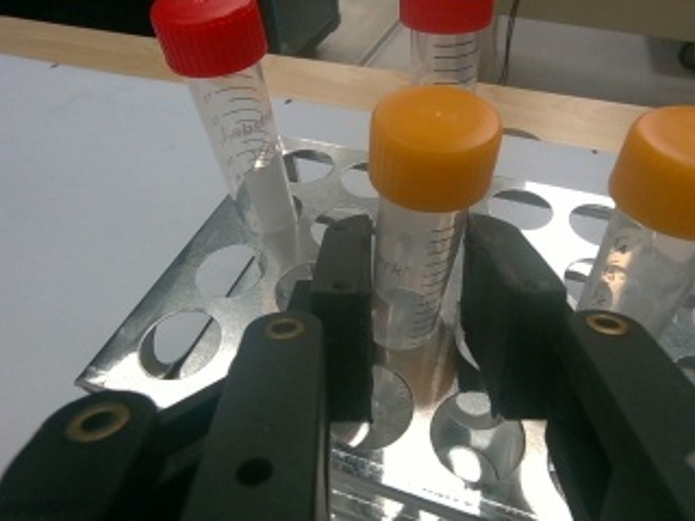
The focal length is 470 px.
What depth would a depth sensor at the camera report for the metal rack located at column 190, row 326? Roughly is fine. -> About 207 mm
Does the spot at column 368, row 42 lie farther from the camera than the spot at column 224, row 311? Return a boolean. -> True
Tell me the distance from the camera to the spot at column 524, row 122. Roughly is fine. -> About 334 mm
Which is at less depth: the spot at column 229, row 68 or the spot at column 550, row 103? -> The spot at column 229, row 68
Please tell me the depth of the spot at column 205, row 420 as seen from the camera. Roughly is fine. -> About 67 mm
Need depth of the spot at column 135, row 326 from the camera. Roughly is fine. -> About 118 mm
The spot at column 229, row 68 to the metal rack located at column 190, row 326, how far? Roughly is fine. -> About 136 mm
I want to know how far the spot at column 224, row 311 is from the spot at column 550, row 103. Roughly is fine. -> About 325 mm
